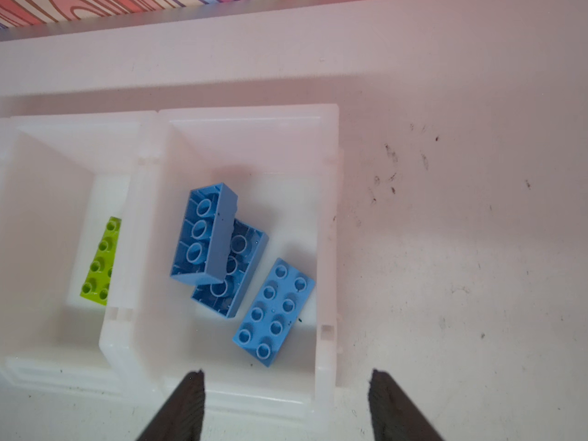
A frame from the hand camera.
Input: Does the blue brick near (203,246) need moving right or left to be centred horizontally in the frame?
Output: right
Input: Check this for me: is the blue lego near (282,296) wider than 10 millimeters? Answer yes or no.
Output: yes
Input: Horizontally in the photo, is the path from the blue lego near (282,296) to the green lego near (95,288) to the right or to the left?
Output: left
